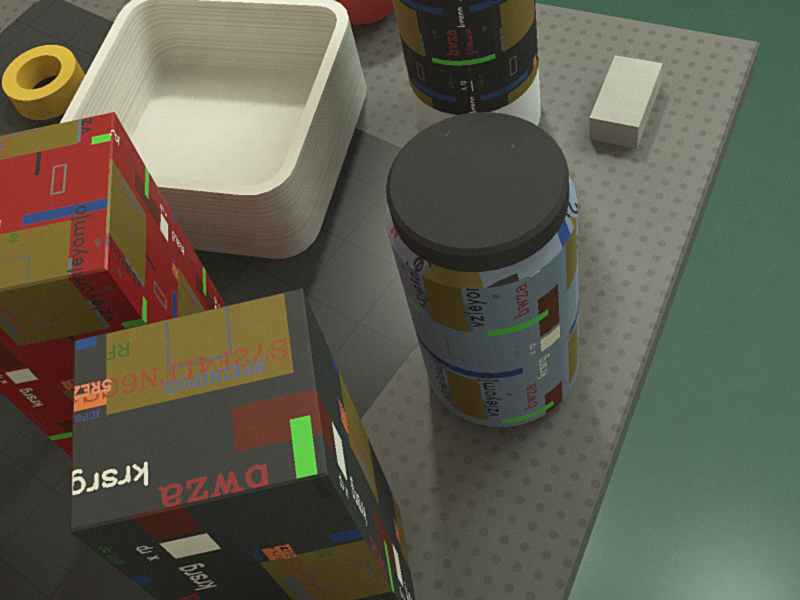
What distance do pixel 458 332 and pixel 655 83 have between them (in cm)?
24.8

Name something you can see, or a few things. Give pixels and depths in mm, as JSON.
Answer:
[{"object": "jar", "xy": [489, 264], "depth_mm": 375}, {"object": "block", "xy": [625, 101], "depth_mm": 572}]

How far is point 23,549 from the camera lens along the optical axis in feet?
1.640

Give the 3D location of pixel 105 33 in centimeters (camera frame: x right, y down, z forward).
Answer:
(-21.1, -19.1, 70.6)

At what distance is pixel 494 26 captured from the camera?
0.506 meters

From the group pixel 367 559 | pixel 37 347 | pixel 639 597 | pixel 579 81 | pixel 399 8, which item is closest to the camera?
pixel 367 559

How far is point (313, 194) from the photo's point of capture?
1.846 feet

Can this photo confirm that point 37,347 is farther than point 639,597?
No

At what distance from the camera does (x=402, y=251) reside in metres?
0.396

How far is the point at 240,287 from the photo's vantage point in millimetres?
567

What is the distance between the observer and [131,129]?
640mm

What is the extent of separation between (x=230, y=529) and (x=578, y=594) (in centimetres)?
90.0

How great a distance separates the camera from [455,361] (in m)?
0.442

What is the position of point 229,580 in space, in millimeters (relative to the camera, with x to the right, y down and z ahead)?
(-58, 95, 334)

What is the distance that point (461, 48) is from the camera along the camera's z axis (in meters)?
0.514

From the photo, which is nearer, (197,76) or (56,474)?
(56,474)

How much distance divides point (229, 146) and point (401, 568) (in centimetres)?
31.2

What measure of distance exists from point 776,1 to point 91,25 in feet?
3.973
